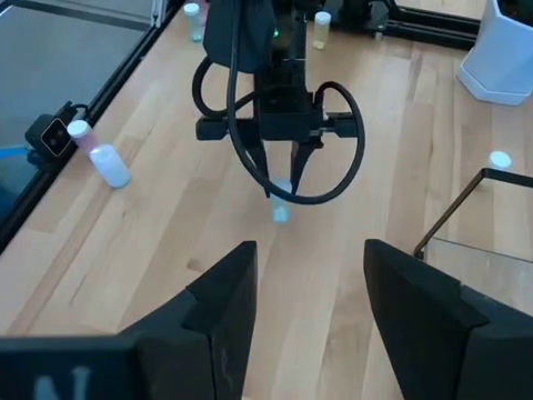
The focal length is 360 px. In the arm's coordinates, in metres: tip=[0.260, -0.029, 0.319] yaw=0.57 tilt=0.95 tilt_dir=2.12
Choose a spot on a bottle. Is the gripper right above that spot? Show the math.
Bottle: at (106, 159)
Spot straight below the gripper: (282, 389)
Gap right in the image ≈ -0.229 m
Gap up in the image ≈ 0.257 m
Image right, in the arm's axes = (cos(yaw), sin(yaw)) = (cos(0.57), sin(0.57)) = (0.842, 0.540)
Image up, in the arm's axes = (-sin(yaw), cos(yaw)) = (-0.540, 0.842)
Move = gap right * image right + gap up * image up = -0.229 * (0.842, 0.540) + 0.257 * (-0.540, 0.842) = (-0.332, 0.093) m
Target = tip + move = (0.260, -0.029) + (-0.332, 0.093) = (-0.072, 0.064) m
Distance to move = sqrt((-0.332)^2 + 0.093^2) = 0.345 m
Lined up (within 0.02 m)? 0.345 >= 0.02, so no
